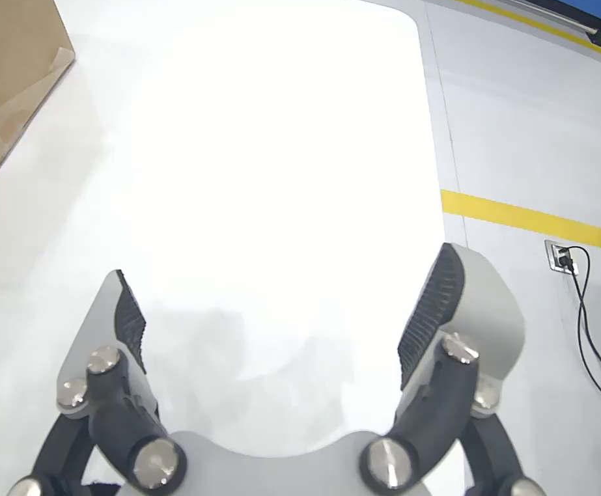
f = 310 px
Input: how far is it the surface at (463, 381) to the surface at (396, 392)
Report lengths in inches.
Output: Approximately 6 in.
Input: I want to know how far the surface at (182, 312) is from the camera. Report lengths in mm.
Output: It's roughly 195 mm from the lens.
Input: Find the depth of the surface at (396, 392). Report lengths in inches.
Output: The surface at (396, 392) sits about 8 in away.
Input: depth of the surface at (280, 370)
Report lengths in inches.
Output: Approximately 8 in.
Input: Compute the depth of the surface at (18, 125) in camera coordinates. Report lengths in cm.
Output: Approximately 22 cm.
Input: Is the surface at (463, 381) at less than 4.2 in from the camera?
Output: Yes
